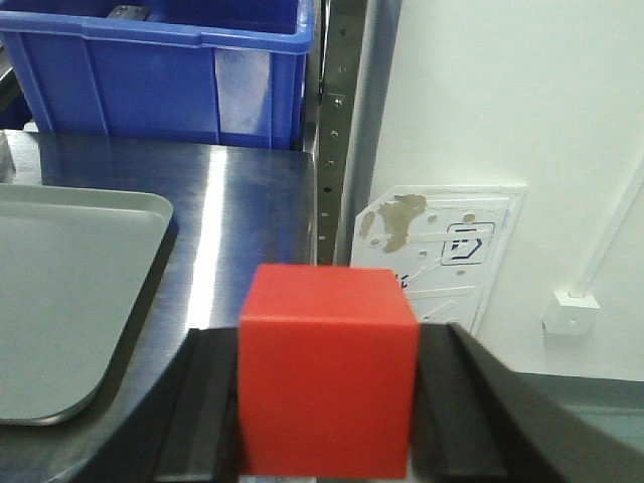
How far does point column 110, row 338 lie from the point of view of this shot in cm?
Approximately 34.1 centimetres.
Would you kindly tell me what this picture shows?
A gripper holds a red block in the foreground, with a grey tray on a dark surface, a blue bin behind it and white panels to the right.
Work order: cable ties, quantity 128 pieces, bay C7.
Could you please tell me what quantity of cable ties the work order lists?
The work order lists 128 pieces.
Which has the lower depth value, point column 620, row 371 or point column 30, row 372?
Point column 30, row 372.
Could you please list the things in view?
There is a red block between dark gripper fingers, a grey tray, a blue plastic bin, a metal post with holes, and white panels.
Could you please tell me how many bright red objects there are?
Just one
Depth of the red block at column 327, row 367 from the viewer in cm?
Approximately 8.8 centimetres.
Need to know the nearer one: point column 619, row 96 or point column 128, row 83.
Point column 128, row 83.
